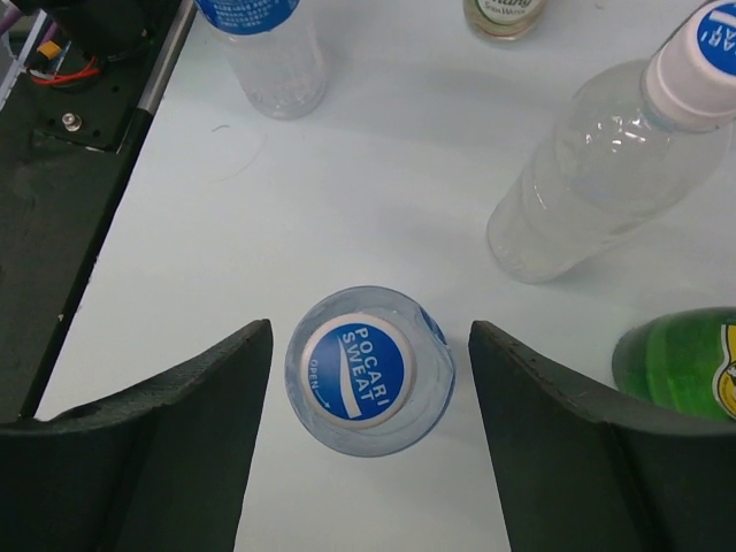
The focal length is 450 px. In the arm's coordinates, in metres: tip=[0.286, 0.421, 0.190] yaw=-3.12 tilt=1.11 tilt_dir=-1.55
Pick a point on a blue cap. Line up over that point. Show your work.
Blue cap: pixel (362, 366)
Going straight down, the gripper lands at: (369, 329)
Gap right in the image ≈ -0.001 m
Gap up in the image ≈ -0.013 m
Image right, in the arm's axes = (cos(yaw), sin(yaw)) = (cos(-3.12), sin(-3.12)) = (-1.000, -0.022)
Image up, in the arm's axes = (-sin(yaw), cos(yaw)) = (0.022, -1.000)
Move = gap right × image right + gap up × image up = -0.001 × (-1.000, -0.022) + (-0.013) × (0.022, -1.000) = (0.001, 0.013) m
Goal = tip + move = (0.286, 0.421) + (0.001, 0.013) = (0.287, 0.434) m
Distance to move = √(0.001² + 0.013²) = 0.013 m
Lined up before the move (within 0.02 m)? 0.013 < 0.02, so yes
